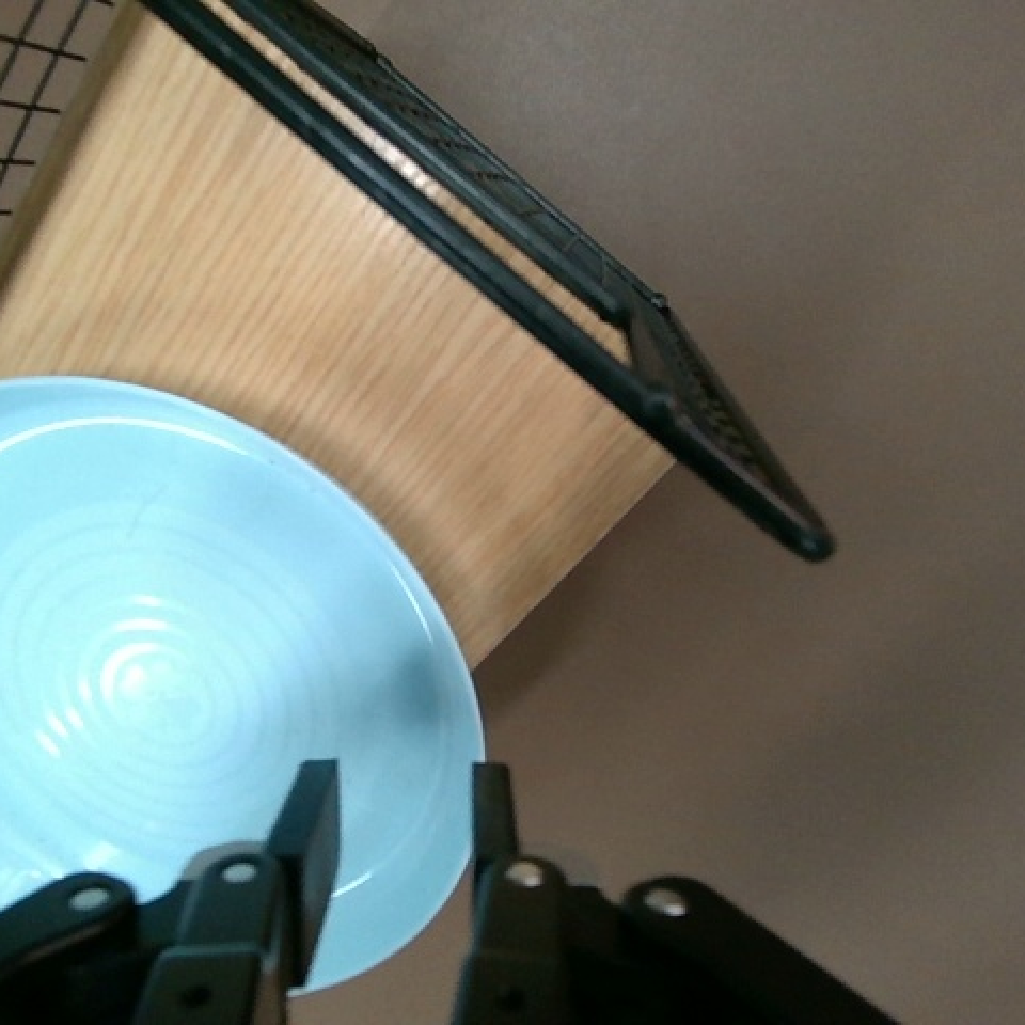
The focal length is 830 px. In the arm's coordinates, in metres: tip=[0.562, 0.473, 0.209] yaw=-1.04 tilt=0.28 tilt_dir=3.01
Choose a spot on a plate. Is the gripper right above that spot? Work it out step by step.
Plate: pixel (118, 665)
Going straight down, the gripper lands at: (442, 722)
Offset right in the picture: about -0.088 m
Offset up in the picture: about 0.003 m
Picture right, in the arm's axes = (cos(yaw), sin(yaw)) = (cos(-1.04), sin(-1.04)) = (0.506, -0.862)
Picture up, in the arm's axes = (-sin(yaw), cos(yaw)) = (0.862, 0.506)
Move = offset right * picture right + offset up * picture up = -0.088 * (0.506, -0.862) + 0.003 * (0.862, 0.506) = (-0.042, 0.077) m
Goal = tip + move = (0.562, 0.473) + (-0.042, 0.077) = (0.520, 0.550) m
Distance to move = sqrt((-0.042)^2 + 0.077^2) = 0.088 m
Lined up (within 0.02 m)? 0.088 >= 0.02, so no
